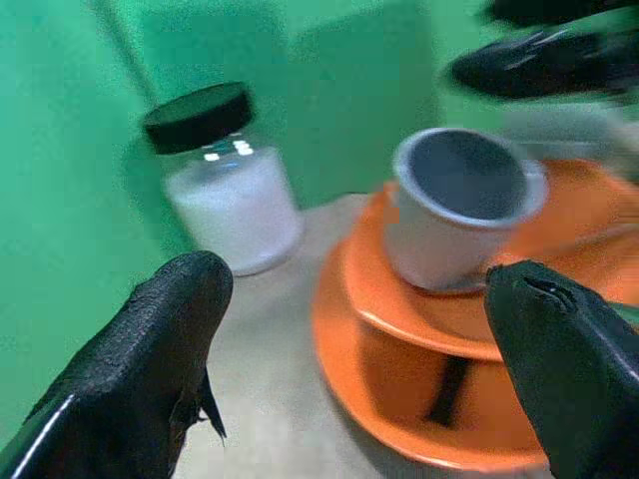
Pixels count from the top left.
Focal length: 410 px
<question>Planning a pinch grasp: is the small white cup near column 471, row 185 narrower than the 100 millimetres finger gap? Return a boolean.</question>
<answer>True</answer>
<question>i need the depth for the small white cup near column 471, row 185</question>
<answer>In this image, the depth of the small white cup near column 471, row 185 is roughly 27 centimetres.</answer>
